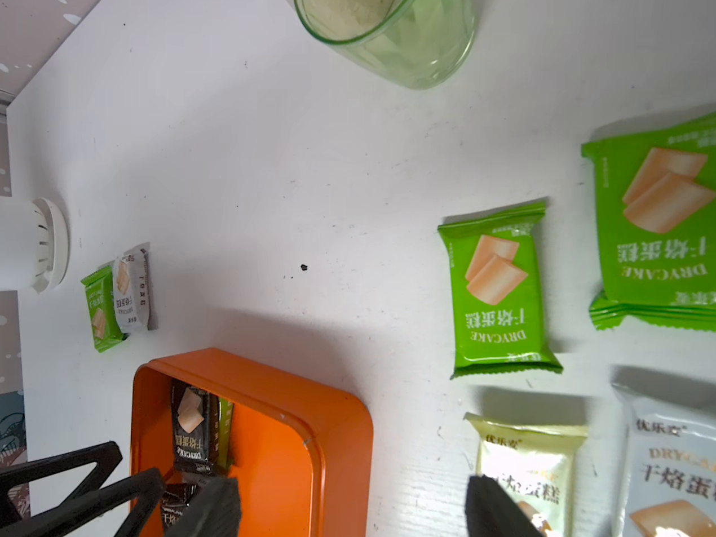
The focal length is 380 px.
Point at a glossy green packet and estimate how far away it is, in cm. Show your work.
Position in the image: (488, 244)
Opposite edges: (453, 297), (540, 288)
Apparent span = √((540 - 453)² + (297 - 288)²) = 87 px
Real span ≈ 4.1 cm
Depth = focal length × real span / apparent span = 380 × 4.1 / 87 = 17.9 cm
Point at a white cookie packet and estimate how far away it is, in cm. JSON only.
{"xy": [131, 265], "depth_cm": 37.9}
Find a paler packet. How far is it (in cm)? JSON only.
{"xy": [525, 453], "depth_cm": 18.4}
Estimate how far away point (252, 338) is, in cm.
30.6
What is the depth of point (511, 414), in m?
0.200
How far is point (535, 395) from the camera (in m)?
0.194
